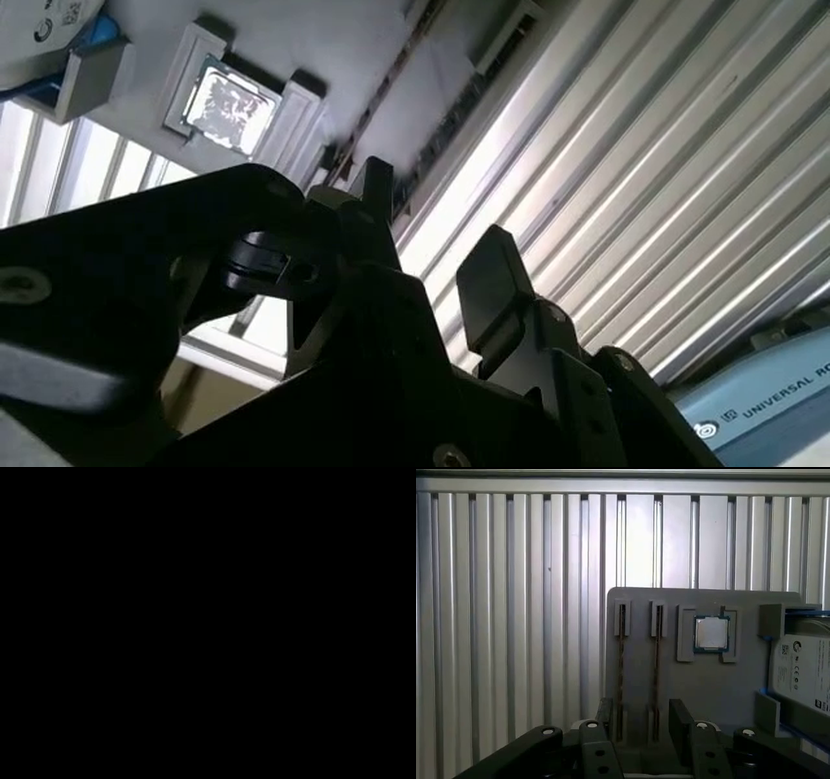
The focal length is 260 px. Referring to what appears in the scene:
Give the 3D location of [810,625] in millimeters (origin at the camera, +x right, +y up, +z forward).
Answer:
(155, 1, 210)

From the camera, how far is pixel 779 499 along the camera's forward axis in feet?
0.89

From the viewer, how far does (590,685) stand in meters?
0.28

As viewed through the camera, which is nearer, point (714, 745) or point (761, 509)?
point (714, 745)

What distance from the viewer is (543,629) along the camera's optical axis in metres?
0.28

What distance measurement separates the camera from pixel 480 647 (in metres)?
0.28

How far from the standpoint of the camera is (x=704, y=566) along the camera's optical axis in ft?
0.90

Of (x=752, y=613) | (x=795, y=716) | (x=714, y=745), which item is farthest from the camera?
(x=752, y=613)

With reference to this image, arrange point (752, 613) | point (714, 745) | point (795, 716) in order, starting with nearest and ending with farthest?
point (714, 745), point (795, 716), point (752, 613)

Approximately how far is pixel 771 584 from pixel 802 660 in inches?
3.69

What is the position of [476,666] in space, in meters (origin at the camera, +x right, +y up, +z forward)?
(-0.161, -0.043, 0.277)

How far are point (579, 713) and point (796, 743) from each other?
24.1 cm

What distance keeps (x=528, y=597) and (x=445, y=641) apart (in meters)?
0.10

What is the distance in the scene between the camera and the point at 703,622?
256 mm

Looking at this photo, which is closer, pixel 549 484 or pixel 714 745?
pixel 714 745

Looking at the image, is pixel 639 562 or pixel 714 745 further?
pixel 639 562

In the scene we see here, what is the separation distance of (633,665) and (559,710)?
0.10 m

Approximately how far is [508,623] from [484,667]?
0.06m

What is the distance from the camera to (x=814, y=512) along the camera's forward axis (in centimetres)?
27.1

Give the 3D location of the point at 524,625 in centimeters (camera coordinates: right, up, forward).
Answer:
(-10.6, 0.2, 27.5)

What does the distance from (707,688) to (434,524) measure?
1.114 feet

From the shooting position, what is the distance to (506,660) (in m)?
0.28

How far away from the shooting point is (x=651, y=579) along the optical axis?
0.895 feet
